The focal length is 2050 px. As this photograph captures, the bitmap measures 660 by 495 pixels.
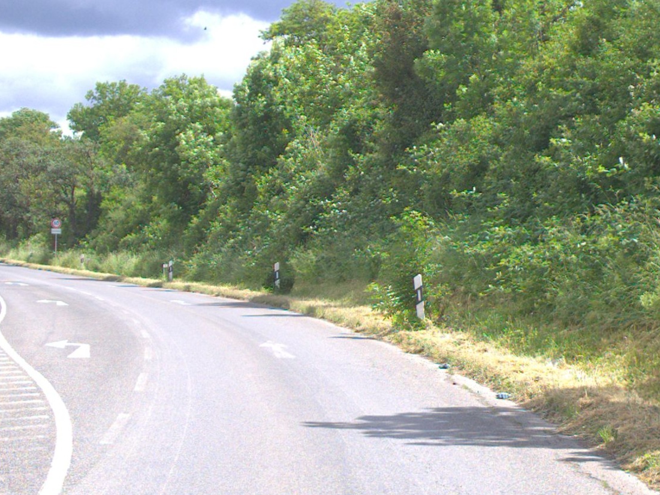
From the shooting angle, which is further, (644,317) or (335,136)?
(335,136)

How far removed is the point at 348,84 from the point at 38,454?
187 ft

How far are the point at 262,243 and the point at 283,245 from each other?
31.0 ft

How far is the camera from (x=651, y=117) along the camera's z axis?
3038 centimetres

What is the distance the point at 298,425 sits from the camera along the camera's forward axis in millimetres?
17705

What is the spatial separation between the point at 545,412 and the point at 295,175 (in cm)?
5652

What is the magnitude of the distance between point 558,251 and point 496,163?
1322 centimetres

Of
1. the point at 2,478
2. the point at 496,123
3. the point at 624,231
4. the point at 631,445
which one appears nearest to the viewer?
the point at 2,478

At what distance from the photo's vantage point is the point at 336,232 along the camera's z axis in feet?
196

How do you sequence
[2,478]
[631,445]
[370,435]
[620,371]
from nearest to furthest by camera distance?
[2,478], [631,445], [370,435], [620,371]

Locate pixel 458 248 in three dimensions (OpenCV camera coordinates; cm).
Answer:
(247, 2, 3960)

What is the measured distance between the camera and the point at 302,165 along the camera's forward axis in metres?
75.7

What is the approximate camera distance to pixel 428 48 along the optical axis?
5165 cm

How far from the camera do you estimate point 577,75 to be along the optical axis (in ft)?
129

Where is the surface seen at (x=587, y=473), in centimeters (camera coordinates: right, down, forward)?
(178, 155, 1415)

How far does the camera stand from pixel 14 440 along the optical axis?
52.7 ft

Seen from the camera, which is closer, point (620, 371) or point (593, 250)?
point (620, 371)

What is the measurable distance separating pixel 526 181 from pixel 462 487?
982 inches

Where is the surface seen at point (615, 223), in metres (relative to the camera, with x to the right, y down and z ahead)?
(3.66, -0.30, 26.29)

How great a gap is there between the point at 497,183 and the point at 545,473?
27.8 metres

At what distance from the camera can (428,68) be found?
174 ft

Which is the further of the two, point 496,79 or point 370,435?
point 496,79

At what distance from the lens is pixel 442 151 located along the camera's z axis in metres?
47.5
